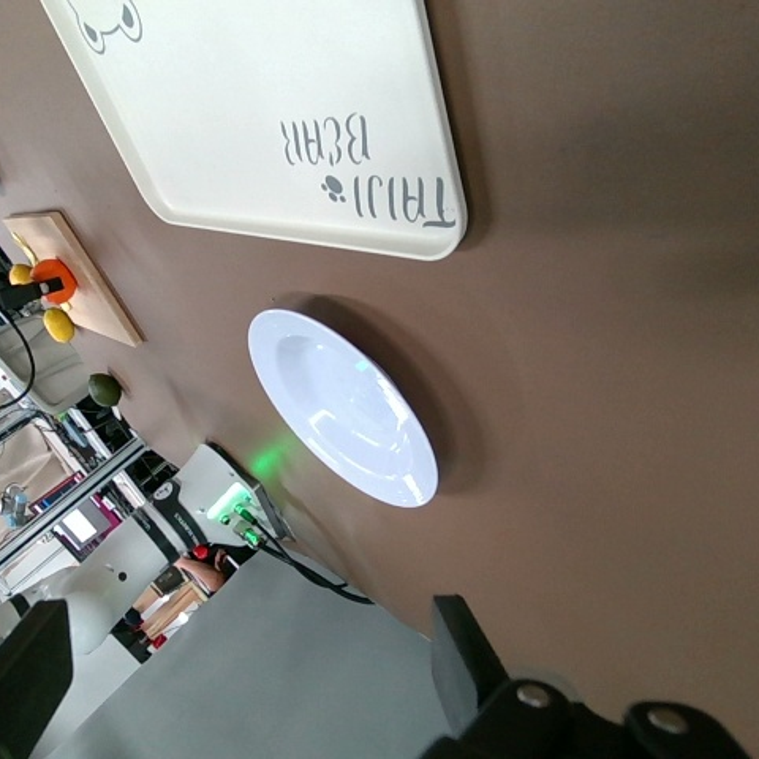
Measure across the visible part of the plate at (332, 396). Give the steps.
True size ≈ 21.5 cm
Edge pixels: (254, 319), (432, 496)
Size in pixels = sqrt((432 - 254)^2 + (496 - 319)^2) = 251 px
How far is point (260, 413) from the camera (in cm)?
80.4
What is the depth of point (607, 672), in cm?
54.6
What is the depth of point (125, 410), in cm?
159.3
